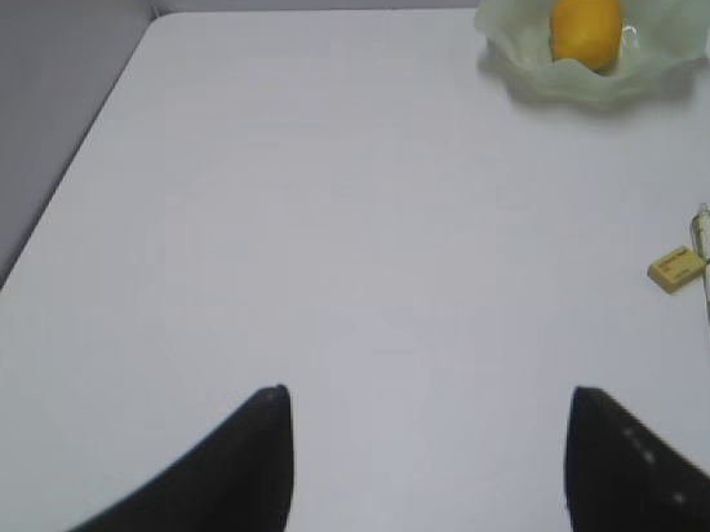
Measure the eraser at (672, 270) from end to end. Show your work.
Physical size ≈ 3.4 cm
Endpoints: (655, 282), (697, 255)
Size in the image = √((697 - 655)² + (282 - 255)²) = 50 px
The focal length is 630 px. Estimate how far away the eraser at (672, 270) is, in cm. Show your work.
Depth = focal length × physical size / size in the image = 630 × 3.4 / 50 = 42.8 cm
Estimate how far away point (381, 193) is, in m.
0.50
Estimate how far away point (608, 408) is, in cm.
10.7
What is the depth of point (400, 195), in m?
0.50
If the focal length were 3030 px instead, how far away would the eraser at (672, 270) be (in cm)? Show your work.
Depth = focal length × physical size / size in the image = 3030 × 3.4 / 50 = 206.0 cm
